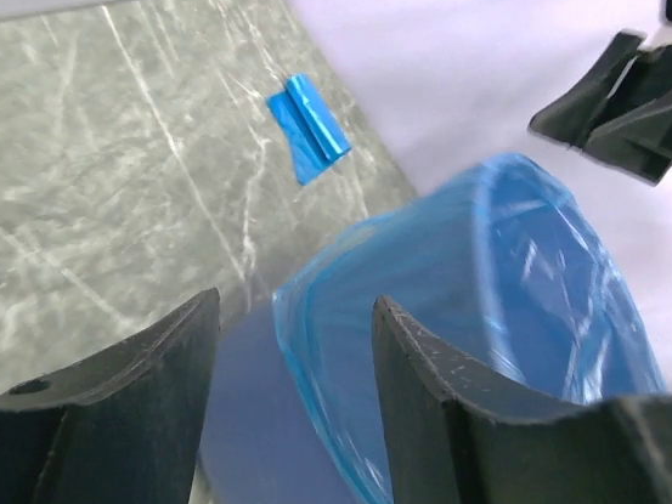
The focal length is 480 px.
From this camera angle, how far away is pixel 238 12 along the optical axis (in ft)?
2.00

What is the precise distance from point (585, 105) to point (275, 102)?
13.79 inches

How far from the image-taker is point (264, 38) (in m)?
0.63

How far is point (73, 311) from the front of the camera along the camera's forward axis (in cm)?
33.3

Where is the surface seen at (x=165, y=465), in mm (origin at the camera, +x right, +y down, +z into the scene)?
(-35, 44, 97)

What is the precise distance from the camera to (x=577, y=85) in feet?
1.30

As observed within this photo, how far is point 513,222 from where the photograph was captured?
0.33 meters

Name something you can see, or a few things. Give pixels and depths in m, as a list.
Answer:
- small folded blue packet [306,132]: 0.615 m

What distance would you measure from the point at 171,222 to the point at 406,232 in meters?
0.26

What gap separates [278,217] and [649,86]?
0.36 m

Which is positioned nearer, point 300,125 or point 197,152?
point 197,152

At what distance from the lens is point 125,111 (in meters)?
0.43

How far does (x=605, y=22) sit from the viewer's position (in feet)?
2.00

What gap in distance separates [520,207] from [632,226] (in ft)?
1.72

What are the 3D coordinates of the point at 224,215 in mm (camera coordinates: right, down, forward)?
(-111, -36, 468)

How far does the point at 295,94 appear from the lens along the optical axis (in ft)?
2.00

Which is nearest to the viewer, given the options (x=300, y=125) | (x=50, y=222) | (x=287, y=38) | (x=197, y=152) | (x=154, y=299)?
(x=50, y=222)

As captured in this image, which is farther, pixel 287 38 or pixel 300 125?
pixel 287 38
